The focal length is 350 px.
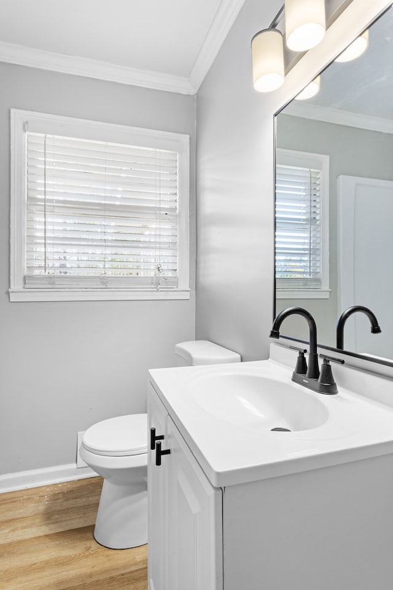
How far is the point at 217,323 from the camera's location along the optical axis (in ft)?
6.53

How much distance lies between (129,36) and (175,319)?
1639 millimetres

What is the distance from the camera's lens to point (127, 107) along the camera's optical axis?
223 centimetres

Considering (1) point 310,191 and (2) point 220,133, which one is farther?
(2) point 220,133

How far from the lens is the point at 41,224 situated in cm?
208

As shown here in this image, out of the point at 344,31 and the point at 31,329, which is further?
the point at 31,329

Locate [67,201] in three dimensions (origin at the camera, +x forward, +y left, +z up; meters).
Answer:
(2.13, 0.78, 0.56)

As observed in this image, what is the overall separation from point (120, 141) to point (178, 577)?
218 centimetres

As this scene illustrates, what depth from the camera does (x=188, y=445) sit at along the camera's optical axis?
0.72 metres

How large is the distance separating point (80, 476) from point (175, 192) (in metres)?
1.88

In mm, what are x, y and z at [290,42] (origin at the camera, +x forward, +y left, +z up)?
(1095, -294, 786)

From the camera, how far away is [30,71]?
204 cm

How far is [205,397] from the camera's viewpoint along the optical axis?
1.04 meters

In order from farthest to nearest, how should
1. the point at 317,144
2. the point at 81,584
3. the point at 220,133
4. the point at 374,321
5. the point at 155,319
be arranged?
the point at 155,319 → the point at 220,133 → the point at 81,584 → the point at 317,144 → the point at 374,321

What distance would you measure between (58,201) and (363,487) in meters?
2.07

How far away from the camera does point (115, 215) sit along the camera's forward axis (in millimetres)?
2219

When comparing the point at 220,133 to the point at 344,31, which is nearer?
the point at 344,31

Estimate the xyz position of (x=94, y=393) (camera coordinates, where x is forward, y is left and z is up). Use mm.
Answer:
(2172, 629, -606)

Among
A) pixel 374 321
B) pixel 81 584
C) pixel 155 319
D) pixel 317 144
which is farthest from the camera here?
pixel 155 319

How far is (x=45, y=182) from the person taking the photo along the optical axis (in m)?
2.09

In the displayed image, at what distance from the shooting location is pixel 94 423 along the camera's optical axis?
7.07 ft

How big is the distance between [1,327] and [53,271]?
0.43m

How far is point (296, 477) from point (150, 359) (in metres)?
1.74
